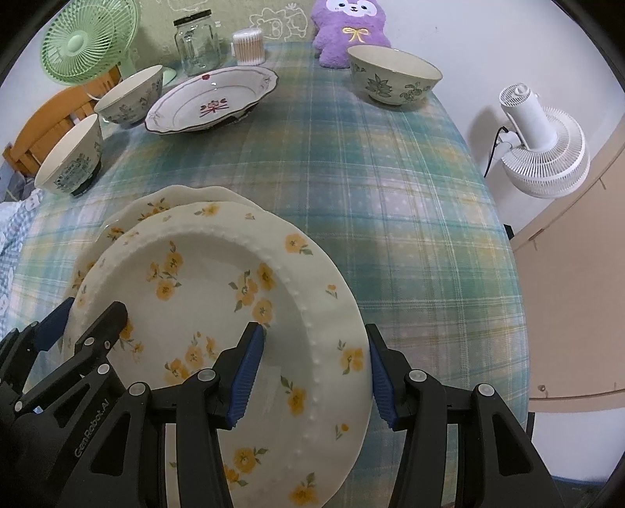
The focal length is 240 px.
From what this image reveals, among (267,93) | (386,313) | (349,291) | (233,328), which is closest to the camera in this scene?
(349,291)

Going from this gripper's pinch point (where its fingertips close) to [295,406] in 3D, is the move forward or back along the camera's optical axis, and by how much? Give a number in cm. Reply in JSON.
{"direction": "back", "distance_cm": 3.3}

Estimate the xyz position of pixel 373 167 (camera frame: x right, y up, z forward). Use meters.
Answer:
(0.059, 0.095, 0.209)

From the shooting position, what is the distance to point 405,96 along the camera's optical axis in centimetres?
21.6

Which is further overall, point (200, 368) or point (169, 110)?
point (169, 110)

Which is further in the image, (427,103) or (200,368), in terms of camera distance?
(427,103)

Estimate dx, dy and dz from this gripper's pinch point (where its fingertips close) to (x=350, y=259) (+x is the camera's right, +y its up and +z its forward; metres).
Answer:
(0.028, 0.043, 0.043)

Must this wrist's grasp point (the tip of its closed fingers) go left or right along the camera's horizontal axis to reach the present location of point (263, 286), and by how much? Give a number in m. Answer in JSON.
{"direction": "left", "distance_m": 0.026}

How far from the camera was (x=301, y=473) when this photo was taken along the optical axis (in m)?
0.073

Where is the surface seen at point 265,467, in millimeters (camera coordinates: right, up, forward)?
(-21, -92, 82)

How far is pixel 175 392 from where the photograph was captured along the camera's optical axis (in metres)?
0.067

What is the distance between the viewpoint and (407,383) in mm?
72

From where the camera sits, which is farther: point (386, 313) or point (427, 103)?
point (427, 103)

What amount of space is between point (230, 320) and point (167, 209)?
3.83 inches

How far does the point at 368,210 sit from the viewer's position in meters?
0.189

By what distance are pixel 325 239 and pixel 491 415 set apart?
6.02 inches

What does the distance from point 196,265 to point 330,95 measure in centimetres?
27.9

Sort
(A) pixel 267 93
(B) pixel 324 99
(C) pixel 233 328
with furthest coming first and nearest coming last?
(B) pixel 324 99, (A) pixel 267 93, (C) pixel 233 328

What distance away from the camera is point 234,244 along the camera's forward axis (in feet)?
0.415

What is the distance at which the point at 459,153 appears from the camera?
0.229m

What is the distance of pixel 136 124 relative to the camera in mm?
258

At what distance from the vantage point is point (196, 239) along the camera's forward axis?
13.2 centimetres

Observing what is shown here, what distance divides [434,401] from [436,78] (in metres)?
0.311

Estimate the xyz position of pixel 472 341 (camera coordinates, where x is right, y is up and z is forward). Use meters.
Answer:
(0.124, -0.057, 0.149)

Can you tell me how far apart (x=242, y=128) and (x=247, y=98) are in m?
0.066

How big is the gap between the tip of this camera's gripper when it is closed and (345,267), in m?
0.060

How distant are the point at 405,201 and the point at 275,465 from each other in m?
0.210
